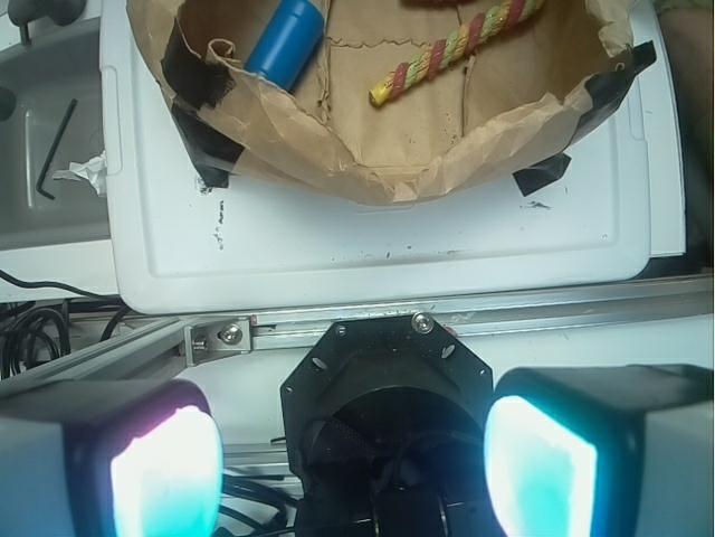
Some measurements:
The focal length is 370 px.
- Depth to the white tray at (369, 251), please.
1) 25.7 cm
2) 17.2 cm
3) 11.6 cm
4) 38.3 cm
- 1
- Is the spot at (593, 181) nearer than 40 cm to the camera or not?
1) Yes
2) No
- 1
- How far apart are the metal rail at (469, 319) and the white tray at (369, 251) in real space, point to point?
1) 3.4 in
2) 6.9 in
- 1
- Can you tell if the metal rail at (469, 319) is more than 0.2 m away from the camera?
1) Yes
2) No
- 1
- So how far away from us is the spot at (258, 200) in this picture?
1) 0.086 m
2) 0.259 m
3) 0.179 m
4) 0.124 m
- 2
